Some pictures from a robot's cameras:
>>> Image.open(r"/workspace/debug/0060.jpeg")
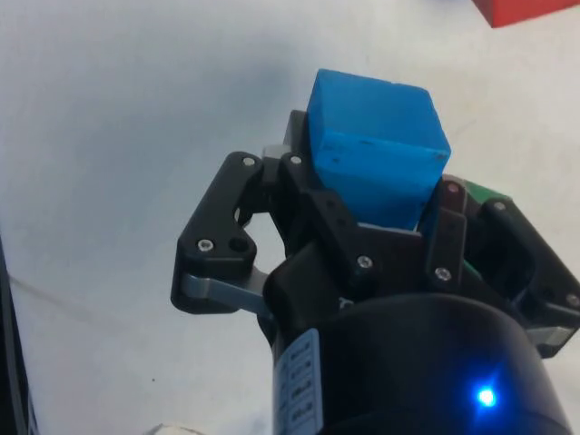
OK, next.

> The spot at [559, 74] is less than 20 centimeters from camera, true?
no
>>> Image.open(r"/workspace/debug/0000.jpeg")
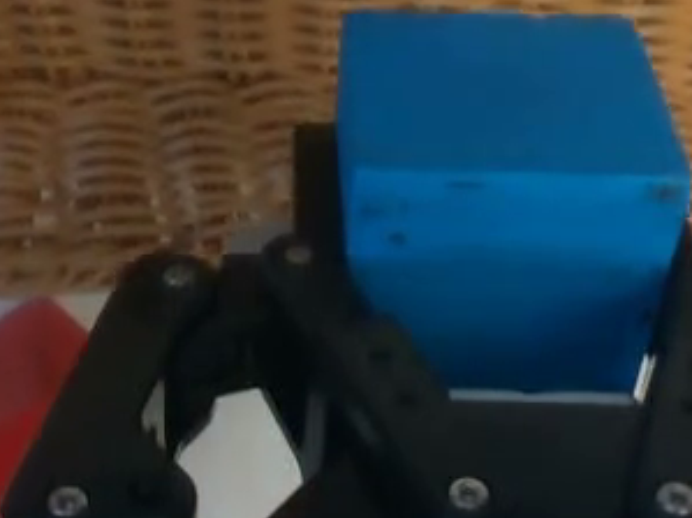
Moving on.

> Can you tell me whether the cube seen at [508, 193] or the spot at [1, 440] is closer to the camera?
That's the cube seen at [508, 193].
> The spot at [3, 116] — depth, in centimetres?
Approximately 35.8 centimeters.
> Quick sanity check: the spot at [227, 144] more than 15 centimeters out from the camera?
yes
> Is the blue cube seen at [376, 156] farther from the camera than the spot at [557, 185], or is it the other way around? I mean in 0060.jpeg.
The spot at [557, 185] is deeper.
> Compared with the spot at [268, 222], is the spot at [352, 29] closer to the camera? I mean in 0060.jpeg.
yes
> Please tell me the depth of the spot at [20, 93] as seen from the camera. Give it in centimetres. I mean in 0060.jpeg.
34.6 centimeters.
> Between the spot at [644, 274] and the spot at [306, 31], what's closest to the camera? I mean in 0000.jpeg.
The spot at [644, 274] is the nearer one.
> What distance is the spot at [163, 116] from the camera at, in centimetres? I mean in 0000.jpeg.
The depth is 36.2 centimeters.
